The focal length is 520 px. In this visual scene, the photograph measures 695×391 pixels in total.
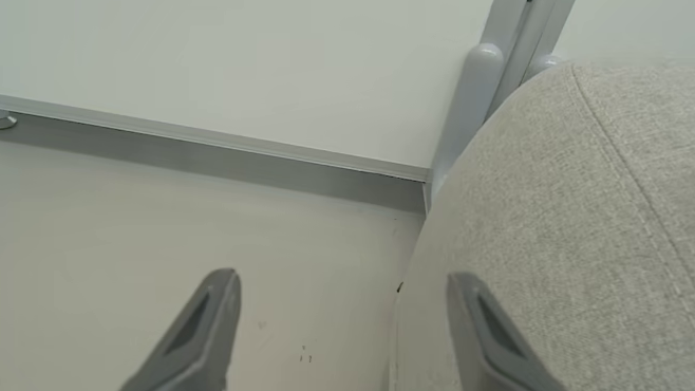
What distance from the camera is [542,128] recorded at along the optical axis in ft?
0.829

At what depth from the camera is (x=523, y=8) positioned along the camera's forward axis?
53.8 cm

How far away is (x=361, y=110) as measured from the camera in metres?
0.607

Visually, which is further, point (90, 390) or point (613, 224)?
point (90, 390)

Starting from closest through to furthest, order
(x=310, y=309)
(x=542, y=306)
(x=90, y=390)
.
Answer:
(x=542, y=306) → (x=90, y=390) → (x=310, y=309)

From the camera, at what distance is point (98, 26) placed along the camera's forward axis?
0.563m

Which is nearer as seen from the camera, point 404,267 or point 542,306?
point 542,306

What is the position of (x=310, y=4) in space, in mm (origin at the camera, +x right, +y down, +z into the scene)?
(-39, -192, 542)

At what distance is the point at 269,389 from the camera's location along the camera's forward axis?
446 mm

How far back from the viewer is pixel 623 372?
140mm

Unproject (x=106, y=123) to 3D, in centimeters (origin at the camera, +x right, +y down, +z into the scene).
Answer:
(-29.7, -8.8, 62.9)

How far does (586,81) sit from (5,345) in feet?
1.626

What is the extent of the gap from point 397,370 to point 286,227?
0.326m

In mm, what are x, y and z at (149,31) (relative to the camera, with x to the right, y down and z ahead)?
(-214, -177, 563)

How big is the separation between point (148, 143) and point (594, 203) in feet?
2.103

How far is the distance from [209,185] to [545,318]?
550 mm

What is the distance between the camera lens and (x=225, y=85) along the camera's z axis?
0.595 m

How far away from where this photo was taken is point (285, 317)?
515mm

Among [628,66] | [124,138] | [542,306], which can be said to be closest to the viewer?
[542,306]

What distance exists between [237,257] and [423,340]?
1.122 feet

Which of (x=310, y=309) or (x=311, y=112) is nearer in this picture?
(x=310, y=309)

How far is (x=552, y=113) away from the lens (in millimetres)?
256

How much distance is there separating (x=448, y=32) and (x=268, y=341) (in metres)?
0.363
